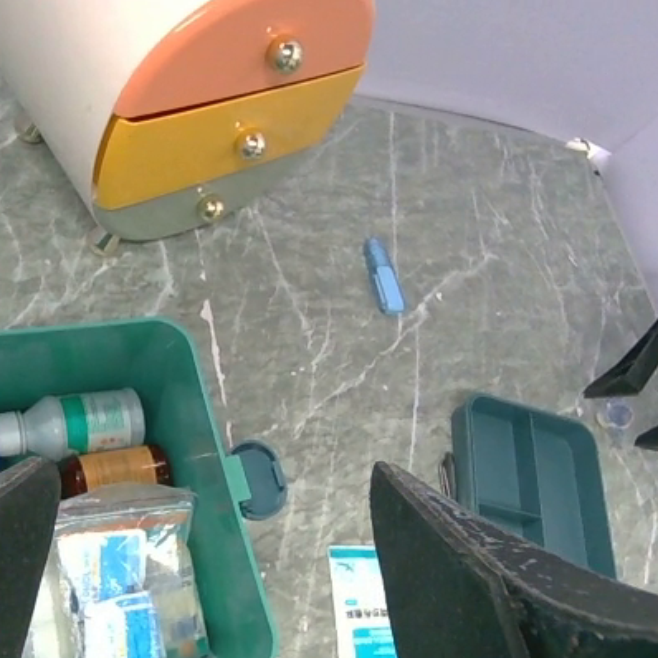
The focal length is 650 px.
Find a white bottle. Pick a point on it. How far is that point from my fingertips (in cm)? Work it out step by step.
Where the fingertips would meet: pixel (243, 478), depth ~ 14.9 cm
White bottle: pixel (65, 425), depth ~ 43.0 cm
Ahead = object depth - fingertip depth = 43.0 - 14.9 = 28.1 cm
Right of the fingertips ~ -11.6 cm
Down from the fingertips ~ 0.1 cm
Total distance = sqrt(ahead**2 + right**2 + down**2) = sqrt(28.1**2 + (-11.6)**2 + 0.1**2) = 30.4 cm
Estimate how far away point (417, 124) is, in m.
0.775
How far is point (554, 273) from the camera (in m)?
0.760
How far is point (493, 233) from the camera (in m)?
0.747
